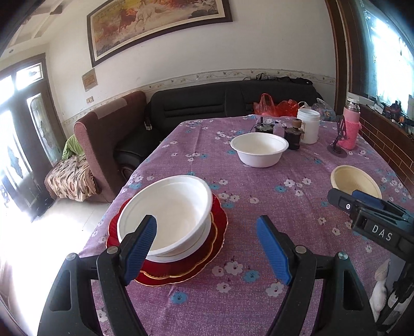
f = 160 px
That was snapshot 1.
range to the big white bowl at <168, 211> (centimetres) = 26.8
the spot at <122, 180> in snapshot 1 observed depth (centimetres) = 143.2
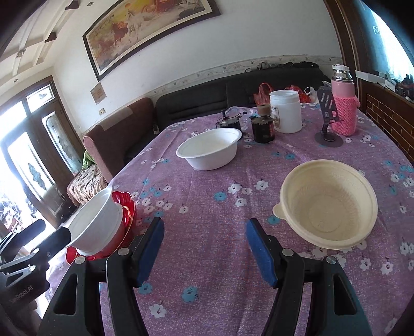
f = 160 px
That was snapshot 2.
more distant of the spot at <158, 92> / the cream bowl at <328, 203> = spot at <158, 92>
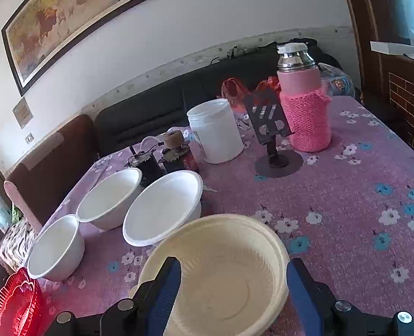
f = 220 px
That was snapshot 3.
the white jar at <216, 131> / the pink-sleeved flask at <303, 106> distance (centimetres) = 15.9
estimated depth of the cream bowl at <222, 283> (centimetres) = 21.5
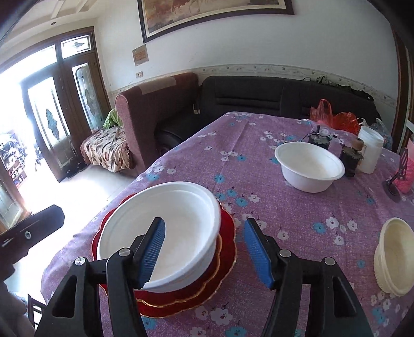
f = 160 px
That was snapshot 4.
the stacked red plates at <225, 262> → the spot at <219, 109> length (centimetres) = 150.8
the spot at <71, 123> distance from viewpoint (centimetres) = 201.3
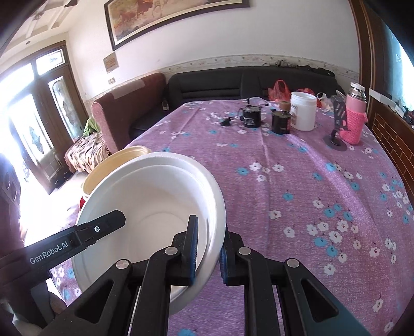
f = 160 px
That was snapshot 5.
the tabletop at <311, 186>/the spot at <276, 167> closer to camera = tabletop at <311, 186>
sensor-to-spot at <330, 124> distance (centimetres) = 41.4
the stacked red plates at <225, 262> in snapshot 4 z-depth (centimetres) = 15.8
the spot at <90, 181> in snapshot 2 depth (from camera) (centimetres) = 162.9
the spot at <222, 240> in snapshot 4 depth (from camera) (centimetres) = 18.1
